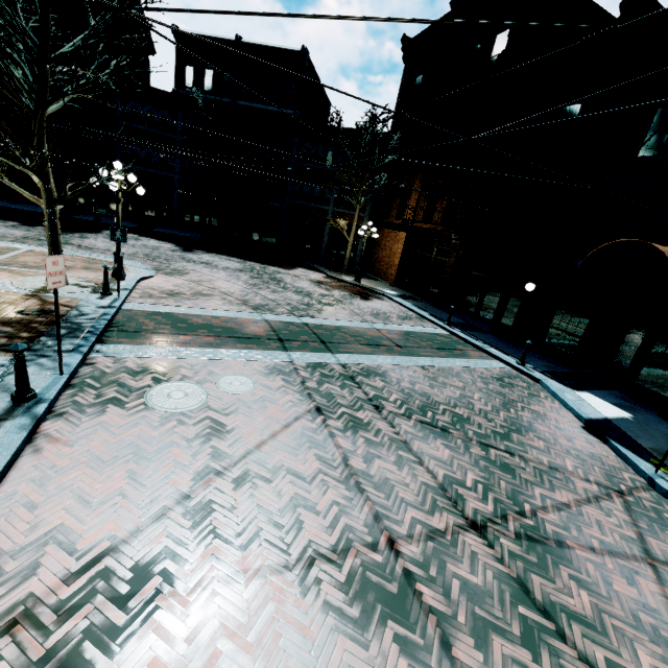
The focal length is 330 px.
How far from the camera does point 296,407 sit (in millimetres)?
6367

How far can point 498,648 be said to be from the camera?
315 centimetres

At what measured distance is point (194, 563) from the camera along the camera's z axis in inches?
131

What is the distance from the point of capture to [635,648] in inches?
134

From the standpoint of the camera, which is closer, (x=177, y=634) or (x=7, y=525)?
(x=177, y=634)

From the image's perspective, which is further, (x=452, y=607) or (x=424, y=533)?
(x=424, y=533)

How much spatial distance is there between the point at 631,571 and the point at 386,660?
368 cm

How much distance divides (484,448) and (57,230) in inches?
471

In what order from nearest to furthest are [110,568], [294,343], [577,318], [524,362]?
[110,568], [294,343], [524,362], [577,318]

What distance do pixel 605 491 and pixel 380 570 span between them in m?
4.76

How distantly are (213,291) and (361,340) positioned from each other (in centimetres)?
616

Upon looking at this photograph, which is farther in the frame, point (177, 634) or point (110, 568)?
point (110, 568)

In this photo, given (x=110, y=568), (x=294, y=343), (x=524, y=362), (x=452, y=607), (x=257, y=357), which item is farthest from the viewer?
(x=524, y=362)

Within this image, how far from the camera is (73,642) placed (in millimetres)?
2600

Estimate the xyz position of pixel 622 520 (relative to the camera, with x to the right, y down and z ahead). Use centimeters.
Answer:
(449, 290, 520)

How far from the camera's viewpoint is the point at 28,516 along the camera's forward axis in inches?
135

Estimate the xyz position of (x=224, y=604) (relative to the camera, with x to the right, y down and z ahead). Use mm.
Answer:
(-994, 2469, 3045)

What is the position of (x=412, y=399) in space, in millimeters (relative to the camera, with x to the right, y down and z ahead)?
(1807, 1496, 7660)

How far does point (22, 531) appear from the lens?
10.8 ft

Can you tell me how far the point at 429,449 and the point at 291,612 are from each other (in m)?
3.57

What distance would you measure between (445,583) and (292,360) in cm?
558

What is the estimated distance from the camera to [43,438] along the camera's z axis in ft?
14.5

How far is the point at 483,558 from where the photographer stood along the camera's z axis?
4039 mm
